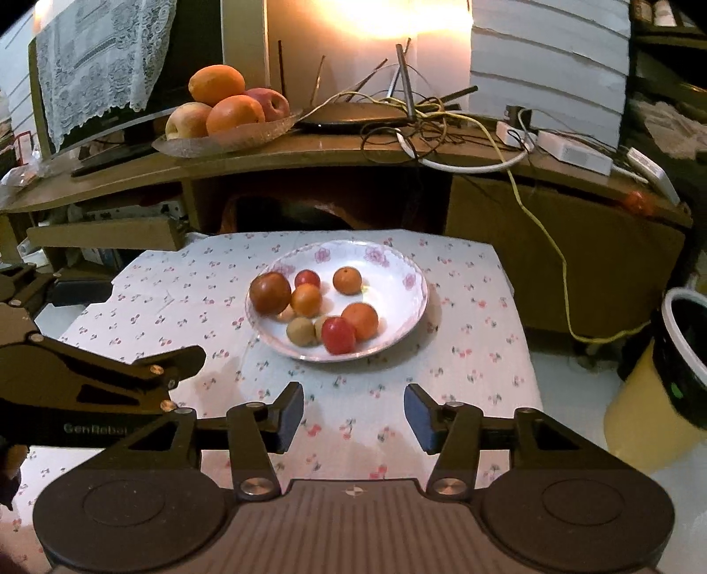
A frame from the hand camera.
> What's the depth to the white flower-rimmed plate at (413, 305)? Tell me briefly.
313 mm, roughly.
> Is it the spot at pixel (207, 560) or the cherry-print counter at (199, 309) that's farther from the camera? Tell me briefly.
The cherry-print counter at (199, 309), it's more distant.
> How far is the cherry-print counter at (199, 309) from the white flower-rimmed plate at (413, 305)? Tell me briefly.
It comes to 244 mm.
> Work out how far the spot at pixel (580, 213) is from the camera's viewpoint. Tell me briefly.
364 mm or so.
> depth from camera for the spot at pixel (598, 347)
Tell me briefly.
Somewhere near 576 mm.
> Which one is closer to the lens, the spot at pixel (205, 288) or the spot at pixel (373, 549), in this image? Tell me briefly.
The spot at pixel (373, 549) is in front.
> The spot at pixel (612, 279) is how far from the camera? Tell me briefly.
402 mm, roughly.
